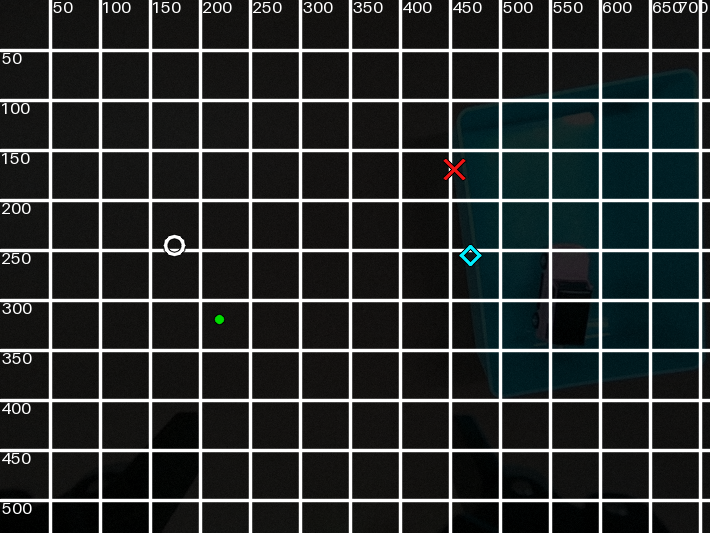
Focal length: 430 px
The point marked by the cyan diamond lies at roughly 49cm from the camera.
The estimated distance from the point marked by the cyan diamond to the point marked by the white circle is 38cm.
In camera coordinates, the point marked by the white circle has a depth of 56cm.
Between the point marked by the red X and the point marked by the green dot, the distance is 36cm.
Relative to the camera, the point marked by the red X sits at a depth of 53cm.
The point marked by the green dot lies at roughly 58cm from the camera.
